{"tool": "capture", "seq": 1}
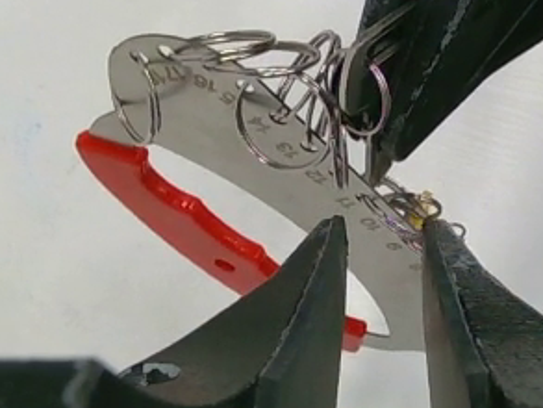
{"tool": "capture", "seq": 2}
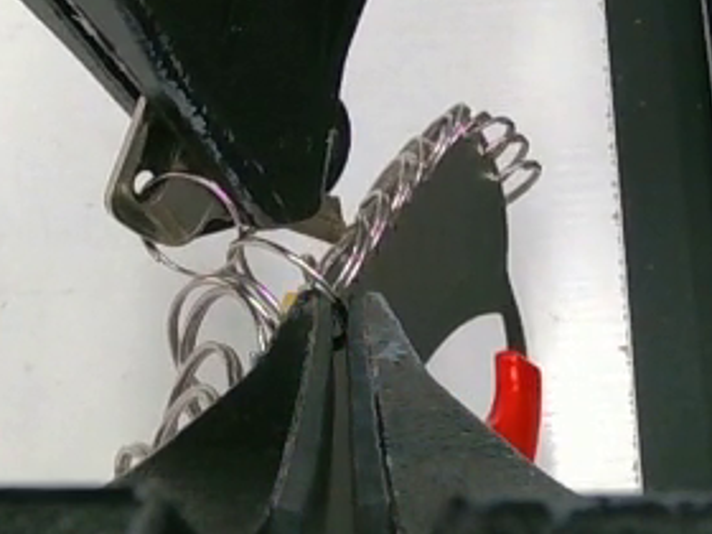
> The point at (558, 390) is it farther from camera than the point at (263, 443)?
Yes.
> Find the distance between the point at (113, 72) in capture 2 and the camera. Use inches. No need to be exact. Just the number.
6
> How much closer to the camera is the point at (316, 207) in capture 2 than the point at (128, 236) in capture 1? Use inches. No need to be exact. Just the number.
9
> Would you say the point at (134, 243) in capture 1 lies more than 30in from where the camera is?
No.
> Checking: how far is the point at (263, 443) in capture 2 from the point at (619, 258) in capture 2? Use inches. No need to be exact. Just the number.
10
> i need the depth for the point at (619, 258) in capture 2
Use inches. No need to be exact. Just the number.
13
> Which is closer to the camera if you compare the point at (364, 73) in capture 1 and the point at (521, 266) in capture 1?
point at (364, 73) in capture 1
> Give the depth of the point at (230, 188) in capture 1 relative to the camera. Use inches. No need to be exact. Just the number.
16
